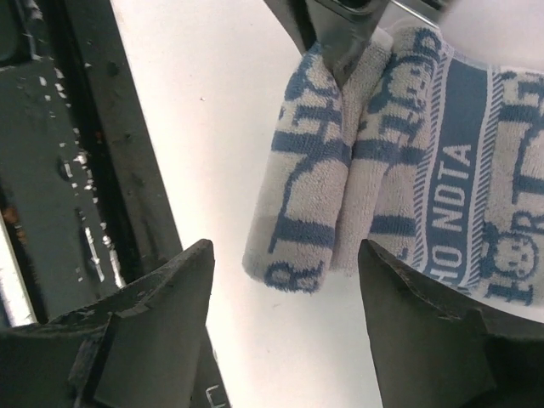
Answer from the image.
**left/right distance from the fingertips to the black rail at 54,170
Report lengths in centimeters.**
11.8 centimetres to the left.

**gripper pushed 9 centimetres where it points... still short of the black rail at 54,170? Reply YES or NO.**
NO.

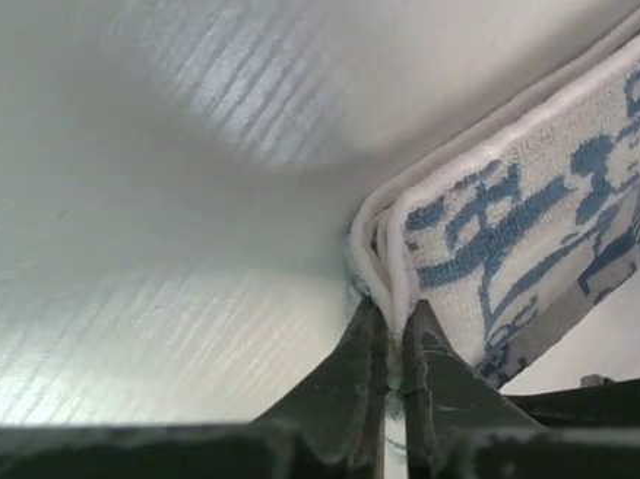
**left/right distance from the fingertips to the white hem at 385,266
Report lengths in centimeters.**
0.3 centimetres to the left.

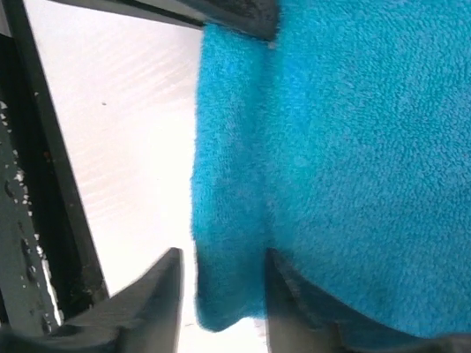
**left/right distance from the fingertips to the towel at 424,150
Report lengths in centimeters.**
7.0 centimetres to the right.

